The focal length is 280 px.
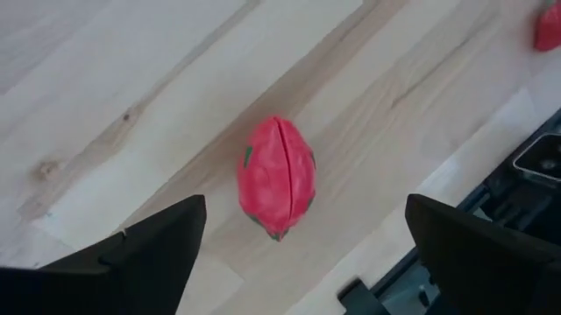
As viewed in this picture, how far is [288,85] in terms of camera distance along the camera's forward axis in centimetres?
18.7

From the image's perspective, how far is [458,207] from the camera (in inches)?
9.65

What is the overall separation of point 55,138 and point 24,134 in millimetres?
15

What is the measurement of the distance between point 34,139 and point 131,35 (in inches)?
3.18

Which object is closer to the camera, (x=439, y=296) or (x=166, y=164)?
(x=166, y=164)

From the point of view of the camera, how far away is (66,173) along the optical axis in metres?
0.17

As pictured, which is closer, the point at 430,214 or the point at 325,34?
the point at 430,214

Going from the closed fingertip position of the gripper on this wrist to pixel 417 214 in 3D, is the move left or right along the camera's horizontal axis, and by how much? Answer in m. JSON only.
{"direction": "right", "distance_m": 0.037}

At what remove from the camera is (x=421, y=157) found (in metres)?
0.23

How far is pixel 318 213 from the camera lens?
214 mm

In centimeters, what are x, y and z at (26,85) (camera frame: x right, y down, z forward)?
(-14.0, -4.1, 15.3)

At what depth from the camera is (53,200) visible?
16.8cm

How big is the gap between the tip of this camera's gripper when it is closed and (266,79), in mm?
105

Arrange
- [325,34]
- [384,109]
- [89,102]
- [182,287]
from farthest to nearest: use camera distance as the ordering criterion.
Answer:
[384,109], [325,34], [89,102], [182,287]

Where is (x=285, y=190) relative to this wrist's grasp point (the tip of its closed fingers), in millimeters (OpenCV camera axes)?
(-9, -3, 41)

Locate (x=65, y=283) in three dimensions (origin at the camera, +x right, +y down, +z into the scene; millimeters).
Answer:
(-36, 20, 46)

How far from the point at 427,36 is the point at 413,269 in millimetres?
190

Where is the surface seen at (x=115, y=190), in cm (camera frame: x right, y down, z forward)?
(-10.4, 1.9, 17.6)

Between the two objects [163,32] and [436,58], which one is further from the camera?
[436,58]

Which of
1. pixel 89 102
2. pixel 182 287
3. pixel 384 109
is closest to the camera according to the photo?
pixel 182 287

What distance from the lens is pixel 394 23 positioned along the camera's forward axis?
195mm

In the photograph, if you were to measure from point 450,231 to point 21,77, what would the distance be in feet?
0.70

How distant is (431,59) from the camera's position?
209 mm

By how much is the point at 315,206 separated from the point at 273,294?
0.253 feet

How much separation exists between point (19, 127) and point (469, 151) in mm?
313

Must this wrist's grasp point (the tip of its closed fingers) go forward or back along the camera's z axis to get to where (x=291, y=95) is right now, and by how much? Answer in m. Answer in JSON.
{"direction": "forward", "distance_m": 0.080}

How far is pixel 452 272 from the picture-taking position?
8.2cm
